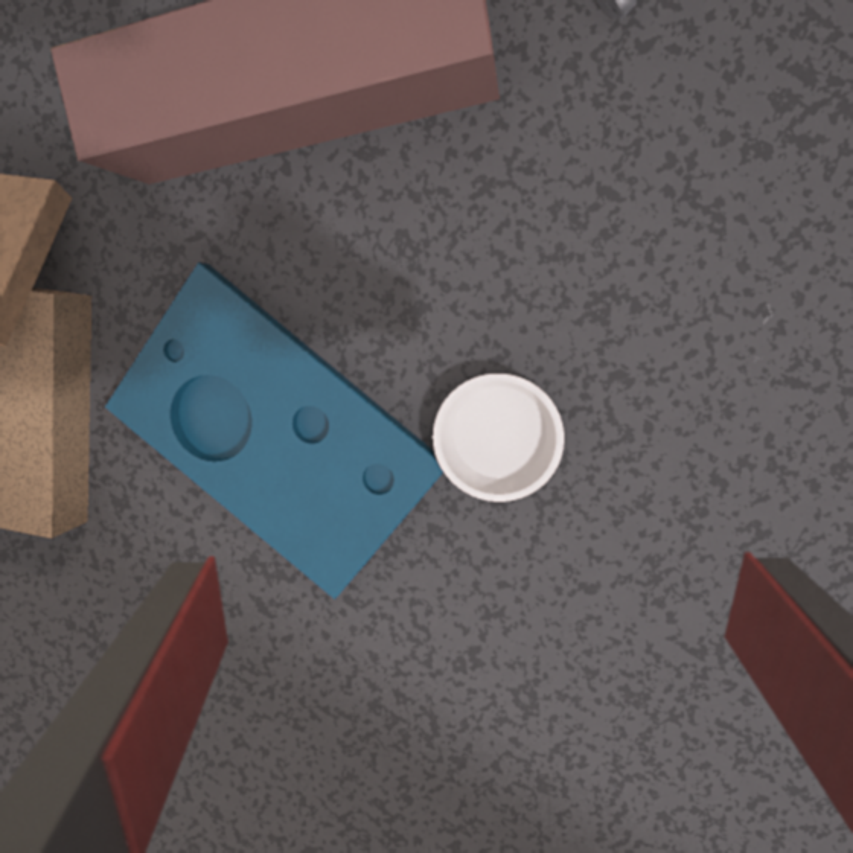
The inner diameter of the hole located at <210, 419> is 1.5 inches.
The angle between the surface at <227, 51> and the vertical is 90°.
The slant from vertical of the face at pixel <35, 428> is 90°.
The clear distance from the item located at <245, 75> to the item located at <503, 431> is 4.0 inches.
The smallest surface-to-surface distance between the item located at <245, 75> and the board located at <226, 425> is 1.4 inches.
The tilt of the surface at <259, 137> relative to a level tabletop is 90°.
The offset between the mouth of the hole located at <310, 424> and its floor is 0.2 inches.
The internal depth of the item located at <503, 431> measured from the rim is 0.5 inches.
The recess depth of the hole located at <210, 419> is 0.3 inches.
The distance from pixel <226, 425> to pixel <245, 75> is 5.5 inches.
